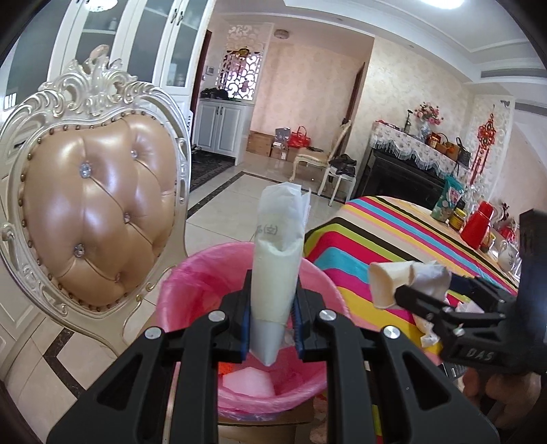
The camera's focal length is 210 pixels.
Check if pixel (177, 305) is closer to camera than pixel (271, 308).
No.
I'm checking: pixel (215, 121) further than 230 inches from the camera?
No.
Please verify whether the lens is less than 9 inches from pixel (269, 341).
Yes.
